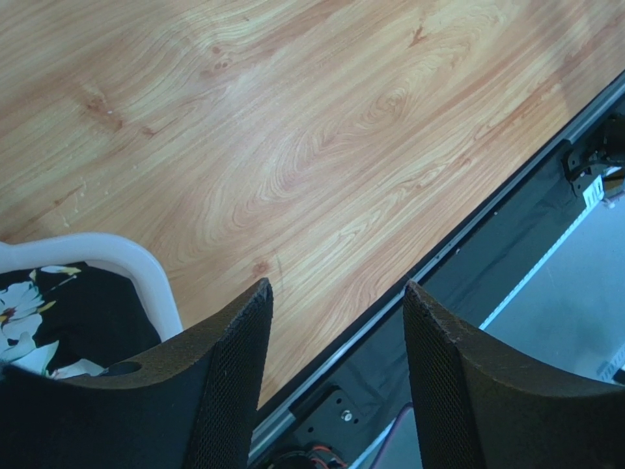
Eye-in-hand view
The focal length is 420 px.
### i need the depth for the spot at <472, 99>
In inches, please. Just the number.
17.6

### What's the z-distance of the spot at <321, 383> from the camera, in inches? Just the number.
17.2

### Quick one: depth of the spot at <432, 139>, in inches? Just the number.
17.0

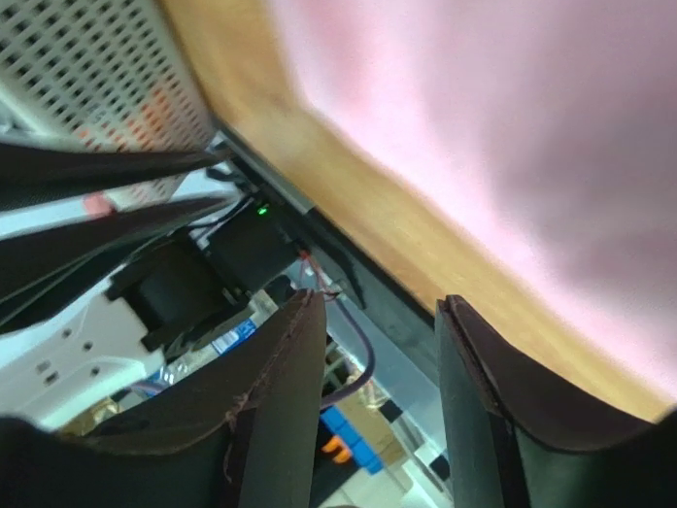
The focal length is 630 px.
### i need the depth for the spot at <471, 416>
In inches, please. Just the number.
3.2

### What's the z-distance of the spot at <213, 8> from the camera, in inches? Just the number.
11.9

### Quick one: depth of the spot at <353, 446>, in inches? Just the number.
150.6

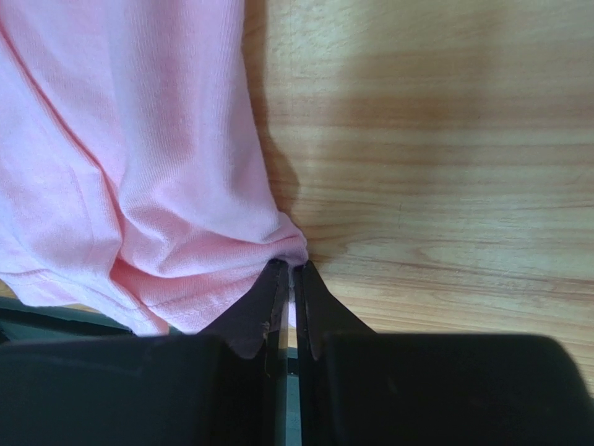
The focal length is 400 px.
### i need the depth for the spot at <0, 223>
In inches, please. Just the number.
6.9

### What's the z-distance of the spot at <520, 102> from the camera, in inches? Just the number.
3.5

### Quick one: depth of the spot at <527, 248>, in inches? Just the number.
4.6

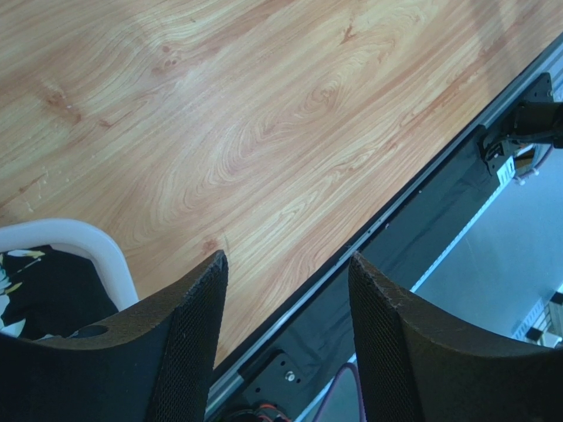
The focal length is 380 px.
### i need the depth for the spot at <92, 175>
In inches, please. Just the number.
11.9

### What's the z-distance of the spot at <521, 305> from the camera, in inches? Just the number.
29.6

### Quick one: depth of the spot at <246, 21>, in inches? Just the number.
13.4

